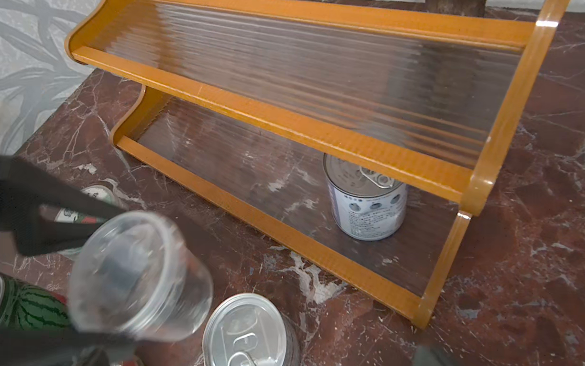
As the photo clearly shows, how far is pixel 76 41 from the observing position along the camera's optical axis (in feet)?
1.292

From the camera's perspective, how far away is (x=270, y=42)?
31.4cm

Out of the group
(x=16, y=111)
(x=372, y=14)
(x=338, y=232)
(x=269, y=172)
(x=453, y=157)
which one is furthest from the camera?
(x=16, y=111)

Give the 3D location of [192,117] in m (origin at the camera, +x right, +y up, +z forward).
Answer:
(-0.168, 0.102, 0.518)

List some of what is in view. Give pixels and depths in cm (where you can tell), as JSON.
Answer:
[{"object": "orange-brown shelf", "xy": [308, 126], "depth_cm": 24.5}, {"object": "clear plastic cup", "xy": [140, 279]}, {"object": "watermelon tin", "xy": [31, 308], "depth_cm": 30.4}, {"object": "silver-topped tin", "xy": [249, 346], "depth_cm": 27.2}]

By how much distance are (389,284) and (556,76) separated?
317mm

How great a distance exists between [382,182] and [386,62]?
9.0 cm

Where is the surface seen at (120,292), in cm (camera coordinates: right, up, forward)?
(-9.6, -5.7, 17.0)

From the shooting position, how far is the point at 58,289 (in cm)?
40.8

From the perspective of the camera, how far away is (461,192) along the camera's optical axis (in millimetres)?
192

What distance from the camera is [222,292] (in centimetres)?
36.1

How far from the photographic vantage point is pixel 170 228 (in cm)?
17.9

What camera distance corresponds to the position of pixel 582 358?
0.911ft

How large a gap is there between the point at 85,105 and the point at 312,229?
53.9 centimetres

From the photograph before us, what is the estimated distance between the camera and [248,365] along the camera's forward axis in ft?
0.867

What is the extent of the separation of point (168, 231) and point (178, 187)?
291 millimetres

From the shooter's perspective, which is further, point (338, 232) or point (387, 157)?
point (338, 232)

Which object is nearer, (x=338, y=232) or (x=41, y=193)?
(x=41, y=193)
